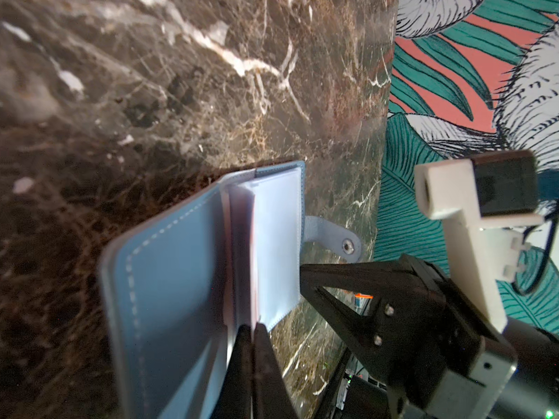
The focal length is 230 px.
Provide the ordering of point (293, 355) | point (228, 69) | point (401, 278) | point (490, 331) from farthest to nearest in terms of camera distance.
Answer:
point (293, 355) > point (401, 278) > point (490, 331) > point (228, 69)

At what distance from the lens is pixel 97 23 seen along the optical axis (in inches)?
2.40

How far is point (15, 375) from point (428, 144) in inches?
24.53

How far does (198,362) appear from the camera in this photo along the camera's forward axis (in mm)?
86

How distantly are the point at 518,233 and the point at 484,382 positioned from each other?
0.266 ft

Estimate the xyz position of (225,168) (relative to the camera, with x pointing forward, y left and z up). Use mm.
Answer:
(115, 27, 20)

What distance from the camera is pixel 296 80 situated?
0.16m

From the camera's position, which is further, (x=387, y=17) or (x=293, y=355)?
(x=387, y=17)

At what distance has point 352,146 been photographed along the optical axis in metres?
0.30

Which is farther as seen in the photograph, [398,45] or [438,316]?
[398,45]

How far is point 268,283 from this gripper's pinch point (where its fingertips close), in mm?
49

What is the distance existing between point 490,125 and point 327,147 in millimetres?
425

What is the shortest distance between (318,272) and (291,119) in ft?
0.35

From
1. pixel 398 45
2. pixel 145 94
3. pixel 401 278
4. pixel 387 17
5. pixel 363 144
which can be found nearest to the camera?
pixel 145 94

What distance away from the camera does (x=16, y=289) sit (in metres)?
0.05

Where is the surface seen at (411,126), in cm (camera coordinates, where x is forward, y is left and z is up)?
(53.3, -27.7, 16.7)

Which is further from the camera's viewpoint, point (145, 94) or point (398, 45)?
point (398, 45)

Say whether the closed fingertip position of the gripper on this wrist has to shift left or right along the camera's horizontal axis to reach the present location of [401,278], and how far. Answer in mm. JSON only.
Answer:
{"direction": "right", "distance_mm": 90}

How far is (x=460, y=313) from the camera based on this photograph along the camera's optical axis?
5.79 inches

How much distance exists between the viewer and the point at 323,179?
0.23 meters

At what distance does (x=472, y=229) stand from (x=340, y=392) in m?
0.31

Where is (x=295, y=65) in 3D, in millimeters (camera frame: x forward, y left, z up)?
(160, -10, 92)

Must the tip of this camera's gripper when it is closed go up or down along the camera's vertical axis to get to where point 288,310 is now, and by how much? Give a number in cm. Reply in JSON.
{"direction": "down", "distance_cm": 1.9}

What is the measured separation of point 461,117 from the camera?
492mm

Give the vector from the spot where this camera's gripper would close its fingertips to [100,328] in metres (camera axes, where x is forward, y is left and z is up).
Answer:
(-0.022, 0.047, 0.010)

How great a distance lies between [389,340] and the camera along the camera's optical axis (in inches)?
6.36

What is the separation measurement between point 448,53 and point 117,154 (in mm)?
615
